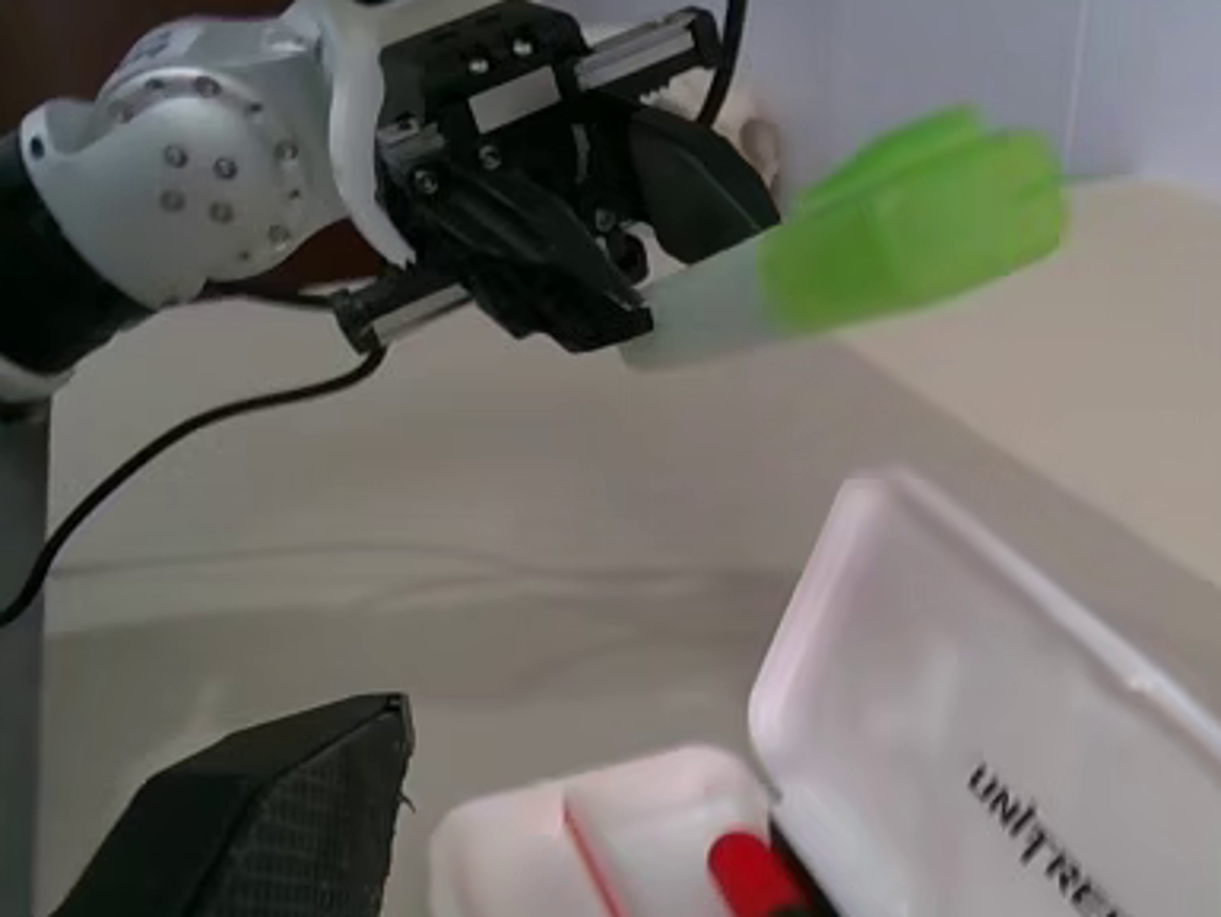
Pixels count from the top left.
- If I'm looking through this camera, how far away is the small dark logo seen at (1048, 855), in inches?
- About 9.8in.
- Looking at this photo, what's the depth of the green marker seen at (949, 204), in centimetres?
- Approximately 16.9cm.
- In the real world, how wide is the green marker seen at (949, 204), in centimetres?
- roughly 2.2cm
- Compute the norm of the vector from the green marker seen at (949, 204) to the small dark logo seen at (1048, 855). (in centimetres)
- It's about 13.3cm.
